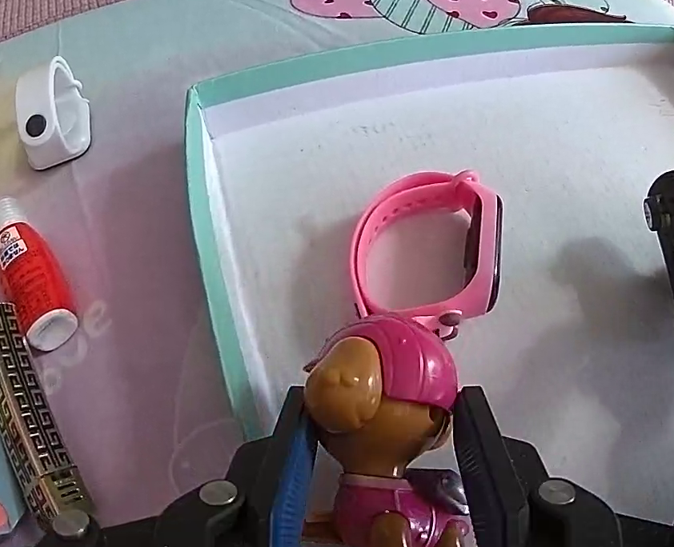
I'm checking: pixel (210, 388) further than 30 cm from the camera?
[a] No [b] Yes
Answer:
[a]
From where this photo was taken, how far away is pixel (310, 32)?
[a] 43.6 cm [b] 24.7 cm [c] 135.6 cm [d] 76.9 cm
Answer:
[b]
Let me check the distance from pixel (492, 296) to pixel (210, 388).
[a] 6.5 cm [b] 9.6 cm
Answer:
[b]
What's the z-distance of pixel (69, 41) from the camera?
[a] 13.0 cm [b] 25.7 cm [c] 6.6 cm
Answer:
[b]
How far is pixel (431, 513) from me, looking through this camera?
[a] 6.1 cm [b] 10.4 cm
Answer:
[b]
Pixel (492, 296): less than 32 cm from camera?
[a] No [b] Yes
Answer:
[b]
